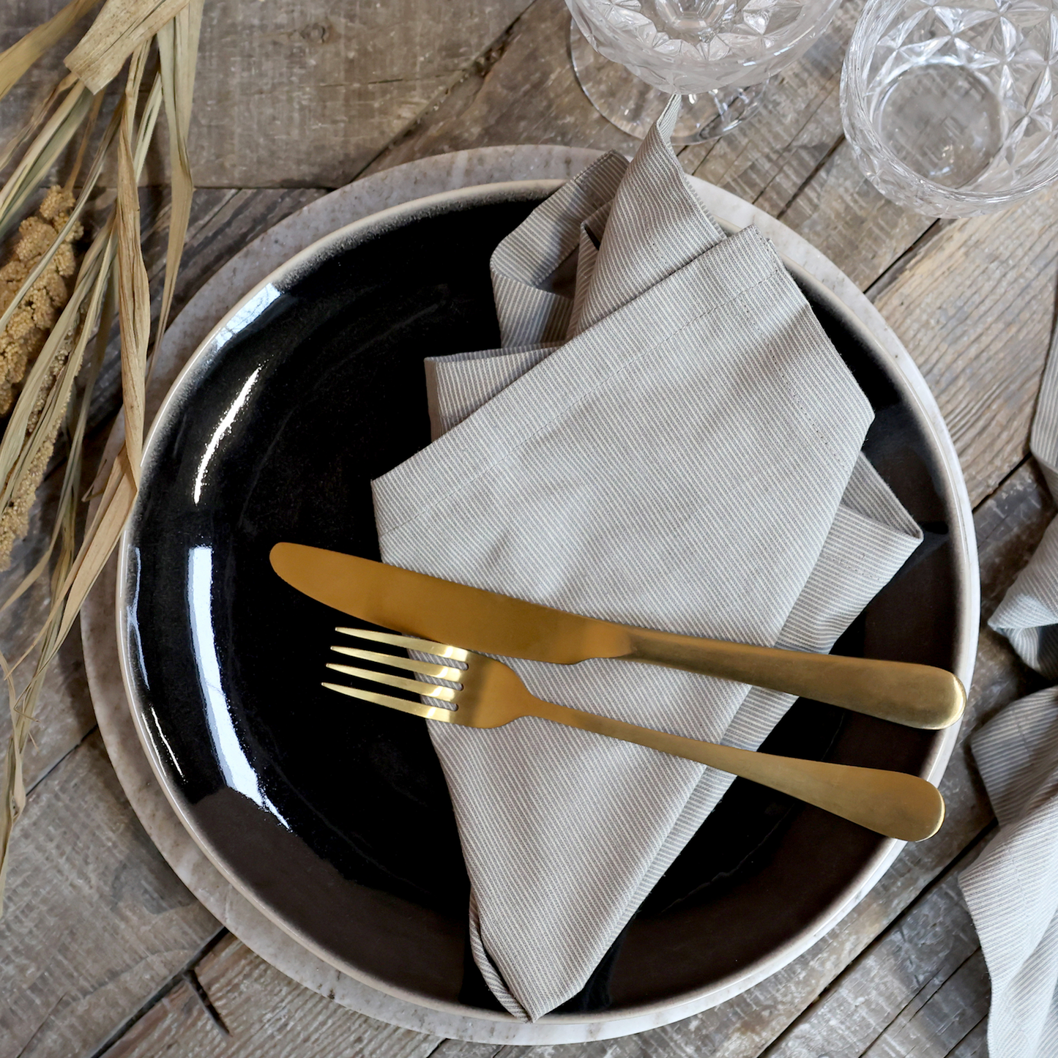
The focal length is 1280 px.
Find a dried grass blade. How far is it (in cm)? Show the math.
Location: (131, 274)
Opposite edges: (135, 484), (138, 49)
Size in the image = √((138 - 135)² + (484 - 49)²) = 435 px
True size ≈ 13.6 cm
Distance = focal length · true size / size in the image = 1280 · 13.6 / 435 = 40.0 cm
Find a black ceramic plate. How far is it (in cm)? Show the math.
Location: (379, 769)
Opposite edges: (163, 420), (817, 922)
Size in the image = √((817 - 163)² + (922 - 420)²) = 824 px
True size ≈ 27.3 cm
Distance = focal length · true size / size in the image = 1280 · 27.3 / 824 = 42.4 cm
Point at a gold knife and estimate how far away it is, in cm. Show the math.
Location: (610, 638)
Opposite edges: (276, 570), (964, 701)
Size in the image = √((964 - 276)² + (701 - 570)²) = 700 px
True size ≈ 21.9 cm
Distance = focal length · true size / size in the image = 1280 · 21.9 / 700 = 40.0 cm
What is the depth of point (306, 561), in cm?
41.5
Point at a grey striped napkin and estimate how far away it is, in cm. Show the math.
Location: (641, 530)
Opposite edges: (553, 1006), (673, 105)
Size in the image = √((673 - 553)² + (1006 - 105)²) = 909 px
True size ≈ 28.3 cm
Distance = focal length · true size / size in the image = 1280 · 28.3 / 909 = 39.9 cm
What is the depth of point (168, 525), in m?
0.423
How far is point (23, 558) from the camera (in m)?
0.458
